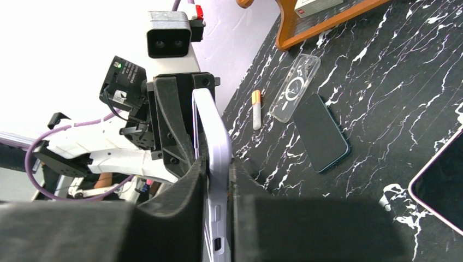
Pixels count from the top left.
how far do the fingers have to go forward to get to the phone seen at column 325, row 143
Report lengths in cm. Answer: 15.4 cm
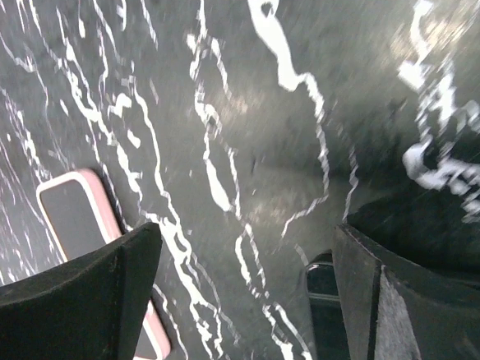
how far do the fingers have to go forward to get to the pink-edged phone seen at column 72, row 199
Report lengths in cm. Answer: 7.1 cm
